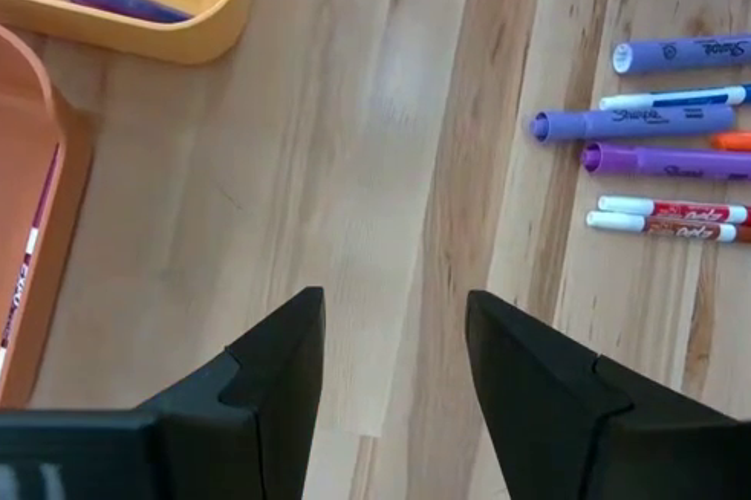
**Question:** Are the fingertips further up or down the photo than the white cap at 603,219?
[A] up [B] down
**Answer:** B

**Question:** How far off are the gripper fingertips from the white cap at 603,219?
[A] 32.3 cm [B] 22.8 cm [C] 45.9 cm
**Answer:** B

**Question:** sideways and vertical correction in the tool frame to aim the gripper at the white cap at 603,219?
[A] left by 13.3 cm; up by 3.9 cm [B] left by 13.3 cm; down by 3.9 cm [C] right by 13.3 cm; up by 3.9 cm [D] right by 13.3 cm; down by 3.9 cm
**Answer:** D

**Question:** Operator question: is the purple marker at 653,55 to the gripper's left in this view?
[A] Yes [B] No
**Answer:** B

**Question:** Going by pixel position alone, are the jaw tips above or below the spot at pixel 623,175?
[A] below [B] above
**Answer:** A

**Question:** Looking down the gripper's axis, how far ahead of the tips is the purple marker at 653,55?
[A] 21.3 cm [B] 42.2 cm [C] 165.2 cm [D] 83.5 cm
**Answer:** A

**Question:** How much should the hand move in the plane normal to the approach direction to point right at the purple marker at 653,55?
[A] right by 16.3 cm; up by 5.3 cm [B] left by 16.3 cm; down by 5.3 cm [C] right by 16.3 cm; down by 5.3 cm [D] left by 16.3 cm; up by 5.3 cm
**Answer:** A

